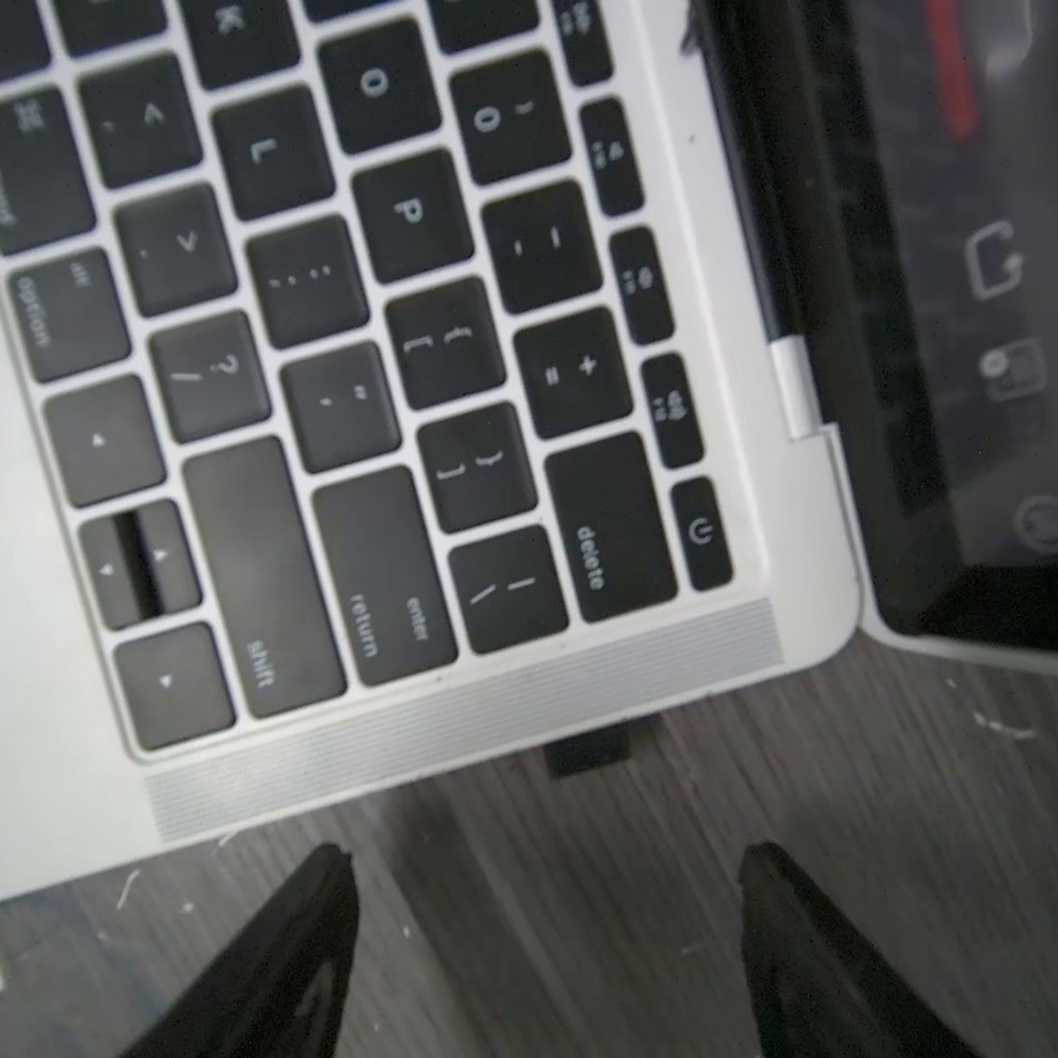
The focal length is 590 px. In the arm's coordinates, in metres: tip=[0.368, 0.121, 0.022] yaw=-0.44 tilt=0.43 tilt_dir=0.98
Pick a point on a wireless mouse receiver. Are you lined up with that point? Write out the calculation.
Wireless mouse receiver: pixel (592, 747)
Where the gripper would land: (558, 833)
Offset right in the image ~ 0.005 m
Offset up in the image ~ 0.017 m
Image right, in the arm's axes = (cos(yaw), sin(yaw)) = (cos(-0.44), sin(-0.44)) = (0.905, -0.426)
Image up, in the arm's axes = (-sin(yaw), cos(yaw)) = (0.426, 0.905)
Move = offset right * image right + offset up * image up = 0.005 * (0.905, -0.426) + 0.017 * (0.426, 0.905) = (0.012, 0.013) m
New position = tip + move = (0.368, 0.121) + (0.012, 0.013) = (0.380, 0.134) m
Length of the move = sqrt(0.012**2 + 0.013**2) = 0.018 m
Lined up (within 0.02 m)? 0.018 < 0.02, so yes
